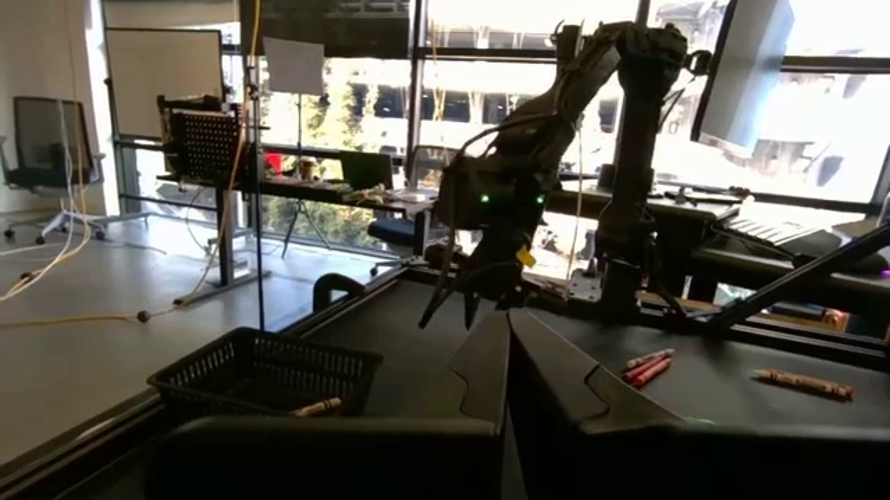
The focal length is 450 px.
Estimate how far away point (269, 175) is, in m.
2.428
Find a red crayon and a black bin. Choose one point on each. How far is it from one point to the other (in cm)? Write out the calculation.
Red crayon: at (654, 372), depth: about 52.8 cm
Black bin: at (260, 374), depth: about 43.6 cm
Gap across the image: about 42.5 cm
Depth gap = 52.8 - 43.6 = 9.2 cm
Straight-line distance = sqrt(gap across the image^2 + depth gap^2) = sqrt(42.5^2 + 9.2^2) = 43.5 cm
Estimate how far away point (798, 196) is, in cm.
280.0
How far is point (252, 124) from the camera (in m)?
2.095
